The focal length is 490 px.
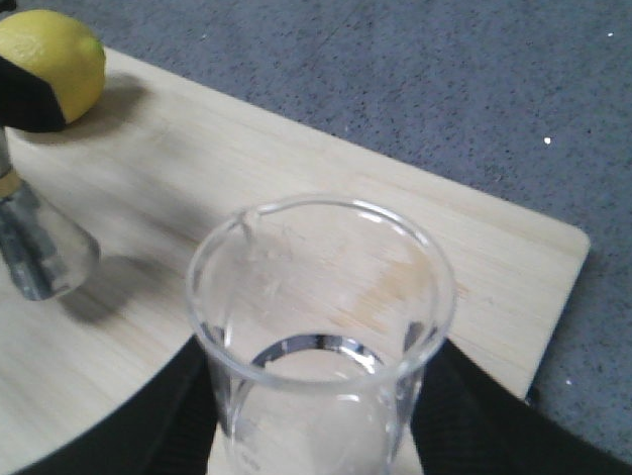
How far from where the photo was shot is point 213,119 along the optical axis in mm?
311

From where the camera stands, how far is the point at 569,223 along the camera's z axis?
25.6 cm

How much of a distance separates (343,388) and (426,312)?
0.157 ft

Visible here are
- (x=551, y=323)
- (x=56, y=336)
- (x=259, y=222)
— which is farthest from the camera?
(x=56, y=336)

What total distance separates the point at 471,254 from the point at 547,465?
0.18m

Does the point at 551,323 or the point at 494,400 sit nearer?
the point at 494,400

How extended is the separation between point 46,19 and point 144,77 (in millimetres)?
73

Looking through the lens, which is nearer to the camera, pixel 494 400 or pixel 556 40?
pixel 494 400

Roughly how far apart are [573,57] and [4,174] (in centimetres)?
33.2

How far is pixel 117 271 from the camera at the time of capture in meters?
0.26

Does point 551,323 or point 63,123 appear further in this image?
point 551,323

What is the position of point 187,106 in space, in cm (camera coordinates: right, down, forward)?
(-8.4, -8.5, 32.2)

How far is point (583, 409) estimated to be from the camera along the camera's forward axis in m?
0.20

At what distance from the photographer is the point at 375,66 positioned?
0.35 metres

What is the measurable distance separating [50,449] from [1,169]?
0.12 m

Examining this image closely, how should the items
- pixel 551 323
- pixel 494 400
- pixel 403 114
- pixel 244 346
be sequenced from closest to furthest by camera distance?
pixel 494 400 → pixel 244 346 → pixel 551 323 → pixel 403 114

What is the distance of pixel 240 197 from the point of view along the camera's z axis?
273 millimetres

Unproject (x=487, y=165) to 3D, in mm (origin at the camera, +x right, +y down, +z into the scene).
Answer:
(99, -42, 285)

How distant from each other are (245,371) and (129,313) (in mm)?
178

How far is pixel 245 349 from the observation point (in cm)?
13.6

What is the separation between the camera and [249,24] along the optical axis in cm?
39.6

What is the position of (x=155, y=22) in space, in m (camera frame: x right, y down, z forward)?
(-0.134, -0.180, 0.416)

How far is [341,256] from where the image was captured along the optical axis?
0.391 feet
